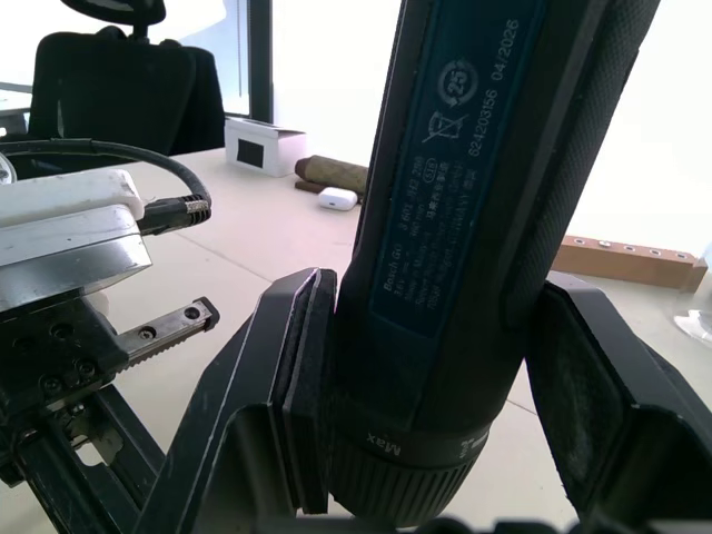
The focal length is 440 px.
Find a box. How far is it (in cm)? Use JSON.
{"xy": [263, 147], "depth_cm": 70.2}
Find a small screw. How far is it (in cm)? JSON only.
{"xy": [50, 384], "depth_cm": 12.7}
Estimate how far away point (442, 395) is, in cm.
7.7
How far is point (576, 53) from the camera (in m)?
0.057
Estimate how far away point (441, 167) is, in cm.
6.4
